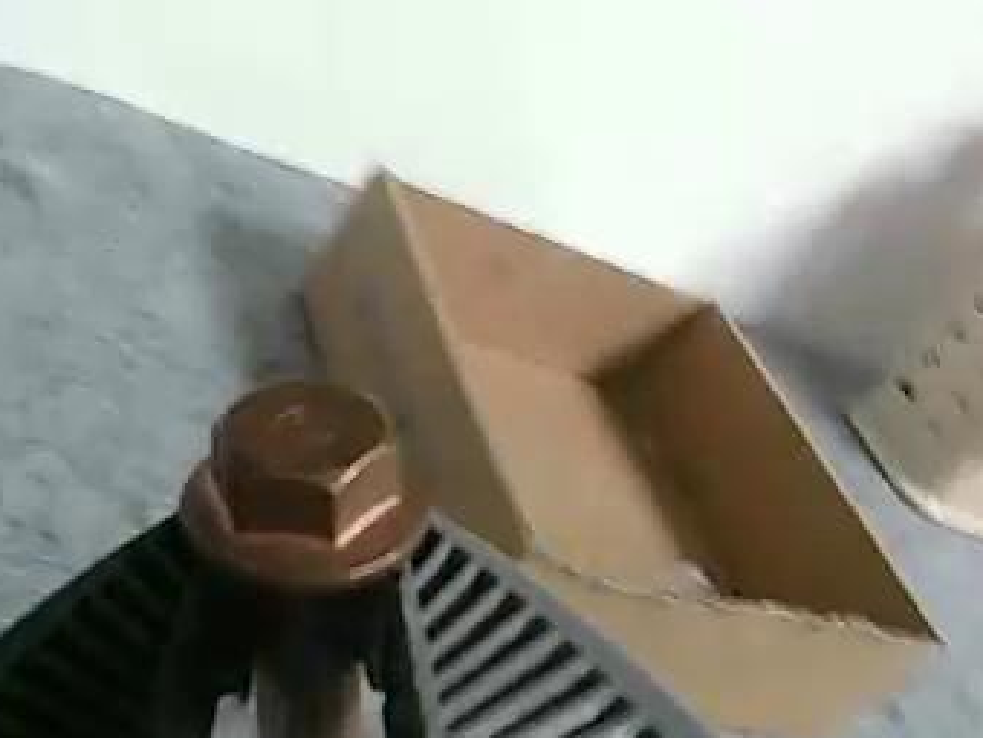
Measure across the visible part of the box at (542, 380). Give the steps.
Actual size ≈ 21.9 cm
Endpoints: (342, 224), (909, 667)
Size in the image = √((909 - 342)² + (667 - 224)²) = 720 px
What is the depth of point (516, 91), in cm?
53.6
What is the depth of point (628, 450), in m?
0.49
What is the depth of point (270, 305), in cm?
43.6
